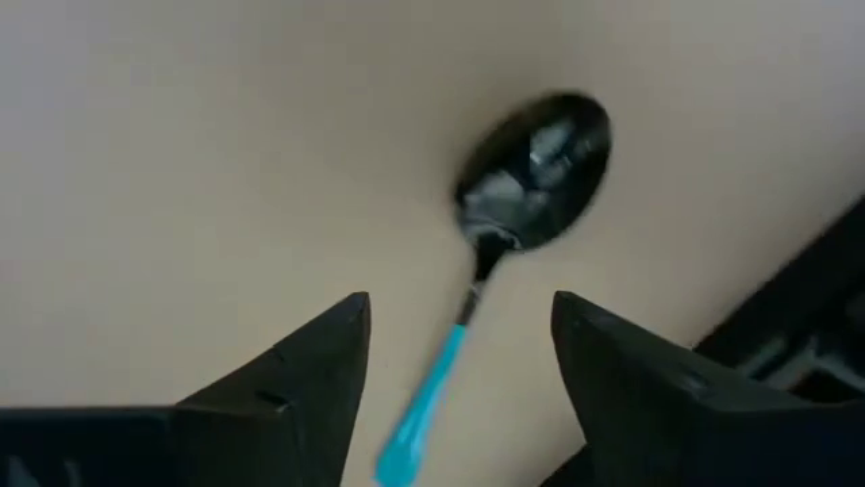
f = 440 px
[request] How far is the light blue handle located at (400, 459) from the tool's pointing line, up or down, in the wrist camera image? [centimetres]
[reply] down by 11.7 centimetres
[request] gripper to the light blue handle located at (400, 459): go left or go right?
[reply] left
[request] How far is it from the fingertips to the spoon located at (535, 168)? [centimetres]
[reply] 4.5 centimetres
[request] how far till the fingertips are even with the light blue handle located at (400, 459)
[centimetres]
[reply] 6.4 centimetres
